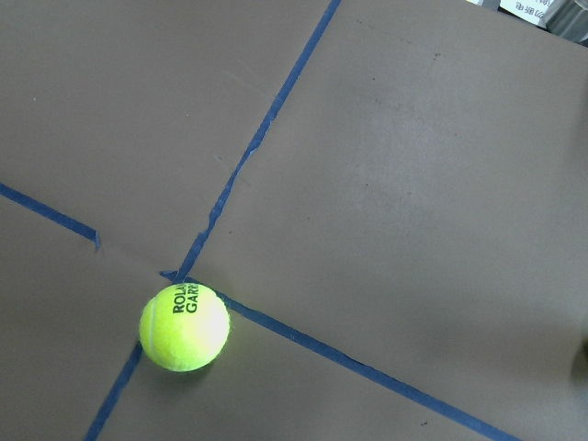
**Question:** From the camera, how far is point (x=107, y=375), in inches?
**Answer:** Estimated at 14.3 inches.

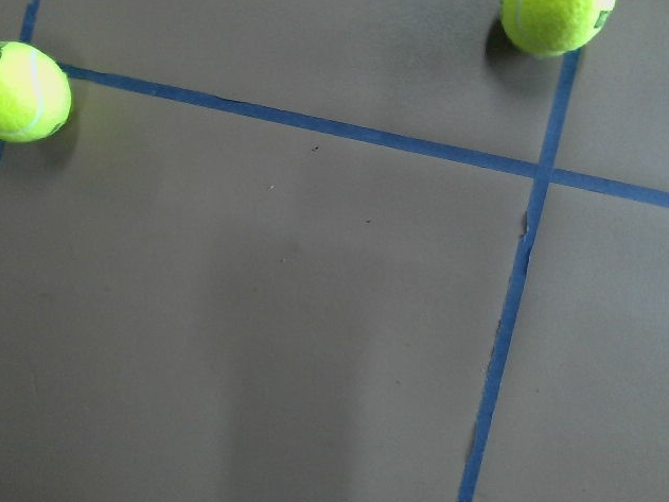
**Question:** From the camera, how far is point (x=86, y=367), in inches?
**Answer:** Estimated at 14.5 inches.

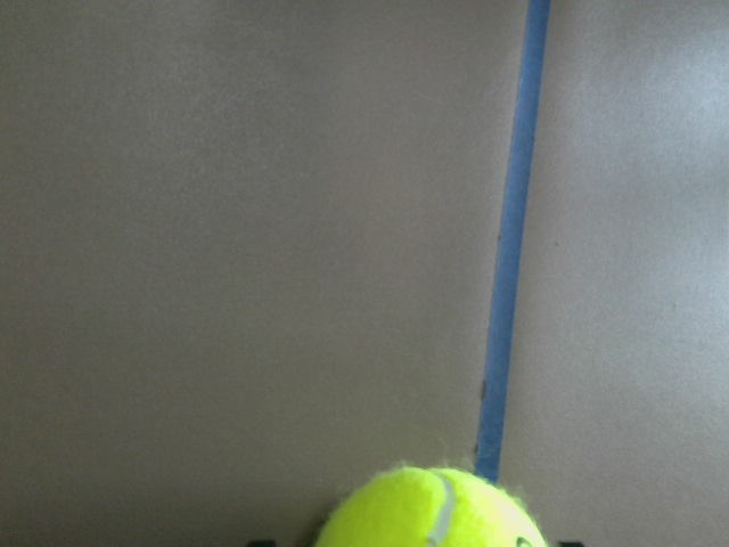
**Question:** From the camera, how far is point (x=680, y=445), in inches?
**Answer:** Estimated at 8.7 inches.

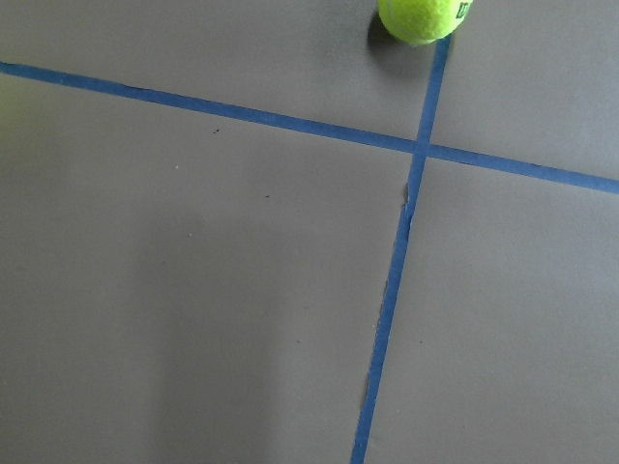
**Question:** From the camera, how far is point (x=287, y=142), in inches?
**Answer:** Estimated at 13.7 inches.

